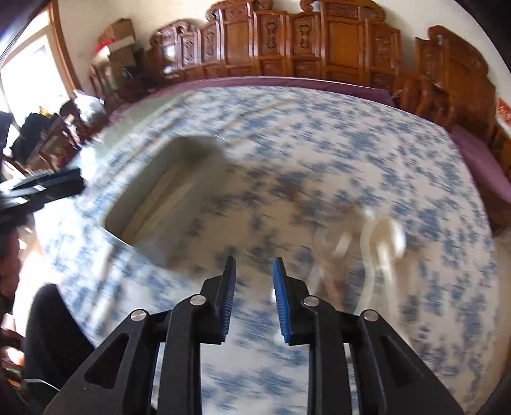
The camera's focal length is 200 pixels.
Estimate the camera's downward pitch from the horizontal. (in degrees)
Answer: 51
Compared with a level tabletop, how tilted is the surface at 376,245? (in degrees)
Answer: 23
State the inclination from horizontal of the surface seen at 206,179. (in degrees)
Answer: 90
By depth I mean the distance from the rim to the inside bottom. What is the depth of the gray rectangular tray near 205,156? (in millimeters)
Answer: 53
